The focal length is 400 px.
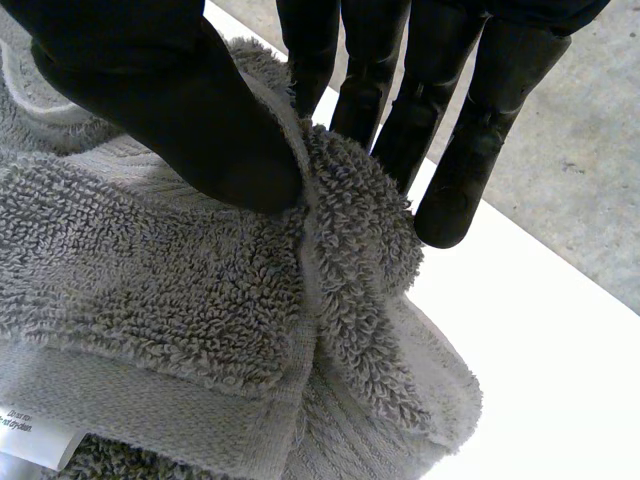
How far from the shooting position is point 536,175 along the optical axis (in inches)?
22.24

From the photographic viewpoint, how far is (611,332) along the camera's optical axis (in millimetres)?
504

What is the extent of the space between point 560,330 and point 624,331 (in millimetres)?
128

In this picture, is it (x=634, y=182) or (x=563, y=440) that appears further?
(x=634, y=182)

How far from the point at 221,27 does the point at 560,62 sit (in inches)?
20.09

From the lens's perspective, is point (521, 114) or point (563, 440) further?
point (521, 114)

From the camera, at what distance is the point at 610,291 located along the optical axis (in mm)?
567

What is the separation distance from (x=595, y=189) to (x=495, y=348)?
11.75 inches

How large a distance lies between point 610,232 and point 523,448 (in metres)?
0.363

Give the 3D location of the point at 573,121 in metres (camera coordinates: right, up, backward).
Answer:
(0.345, 0.155, -0.524)

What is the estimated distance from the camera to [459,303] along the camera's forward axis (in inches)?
16.96

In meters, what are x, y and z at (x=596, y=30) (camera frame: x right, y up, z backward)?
(0.348, 0.256, -0.485)

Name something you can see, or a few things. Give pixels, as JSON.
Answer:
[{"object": "care label", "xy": [25, 433]}]

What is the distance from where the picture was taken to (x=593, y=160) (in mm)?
527

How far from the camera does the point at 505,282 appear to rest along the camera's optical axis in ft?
1.602

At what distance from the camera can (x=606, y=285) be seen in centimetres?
56.7

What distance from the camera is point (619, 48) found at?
480mm
